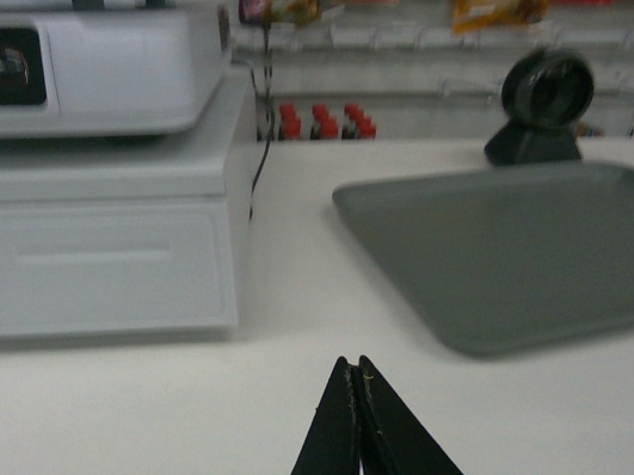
Distance between point [196, 343] and point [227, 282] please
(in millimetres) Tell me briefly. Best guess: 50 millimetres.
is point [227, 282] closer than 160 millimetres to the camera
Yes or no? no
Point [153, 449] is how far from the camera, in millimetres? Answer in a sentence. Point [153, 449] sits about 217 millimetres away.
Who's closer to the camera, point [82, 413] or point [354, 413]? Tell me briefly. Point [354, 413], by the look of it.
Depth to point [0, 214], please. (in millimetres) Tell me briefly. Looks like 232 millimetres.
Find the distance between point [196, 343] and the camera. (in millimetres) Tell me briefly. Approximately 285 millimetres.
